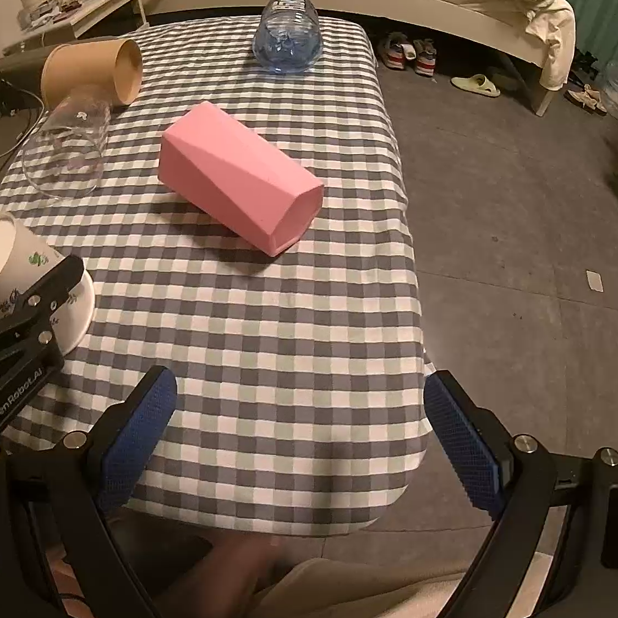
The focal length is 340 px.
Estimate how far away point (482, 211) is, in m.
0.892
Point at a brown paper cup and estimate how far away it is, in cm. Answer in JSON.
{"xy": [96, 71], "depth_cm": 23.1}
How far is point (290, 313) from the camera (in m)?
0.196
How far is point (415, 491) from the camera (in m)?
0.577
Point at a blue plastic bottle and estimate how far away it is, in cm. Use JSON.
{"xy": [288, 31], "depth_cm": 27.3}
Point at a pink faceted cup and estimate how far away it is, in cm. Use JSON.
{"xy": [240, 183], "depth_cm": 17.6}
